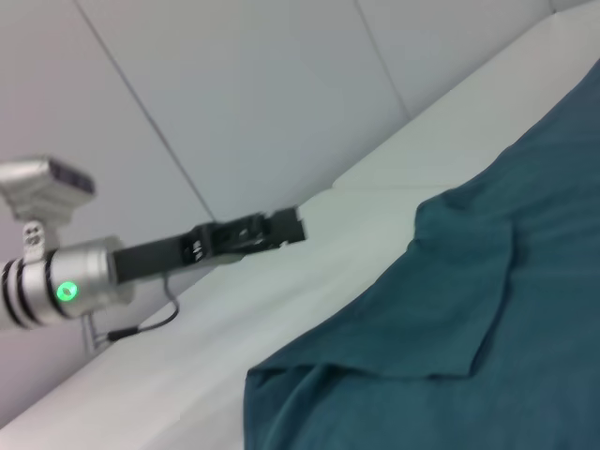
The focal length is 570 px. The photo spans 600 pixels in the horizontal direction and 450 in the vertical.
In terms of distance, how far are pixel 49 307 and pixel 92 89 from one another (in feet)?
1.44

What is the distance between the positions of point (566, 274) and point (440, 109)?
583 millimetres

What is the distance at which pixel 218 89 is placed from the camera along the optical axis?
0.85 m

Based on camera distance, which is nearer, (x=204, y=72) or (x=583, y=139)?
(x=583, y=139)

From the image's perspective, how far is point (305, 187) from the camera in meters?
0.93

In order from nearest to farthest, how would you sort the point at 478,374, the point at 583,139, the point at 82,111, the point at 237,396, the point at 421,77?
the point at 478,374 → the point at 237,396 → the point at 583,139 → the point at 82,111 → the point at 421,77

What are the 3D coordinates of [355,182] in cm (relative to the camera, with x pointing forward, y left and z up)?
(83.8, -7.4, 6.7)

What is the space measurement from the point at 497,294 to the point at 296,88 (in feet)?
1.90

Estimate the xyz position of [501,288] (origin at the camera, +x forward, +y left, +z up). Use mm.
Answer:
(419, -143, -45)

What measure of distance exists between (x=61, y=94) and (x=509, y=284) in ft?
2.02

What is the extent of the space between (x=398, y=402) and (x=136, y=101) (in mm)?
596

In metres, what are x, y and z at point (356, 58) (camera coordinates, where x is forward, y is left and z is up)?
(0.946, -0.085, 0.280)

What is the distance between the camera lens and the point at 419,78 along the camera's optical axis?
1.00 meters

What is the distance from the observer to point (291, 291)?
624 millimetres

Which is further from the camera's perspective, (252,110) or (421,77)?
(421,77)

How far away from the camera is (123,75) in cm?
78.7

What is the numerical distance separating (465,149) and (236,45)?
1.230 feet

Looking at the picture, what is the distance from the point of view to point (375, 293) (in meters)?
0.49

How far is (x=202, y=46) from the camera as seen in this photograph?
83.0cm

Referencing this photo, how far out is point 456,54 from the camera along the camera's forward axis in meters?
1.03

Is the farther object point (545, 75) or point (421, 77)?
point (421, 77)

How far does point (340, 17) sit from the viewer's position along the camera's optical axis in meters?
0.92

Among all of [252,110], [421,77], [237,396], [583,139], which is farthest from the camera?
[421,77]
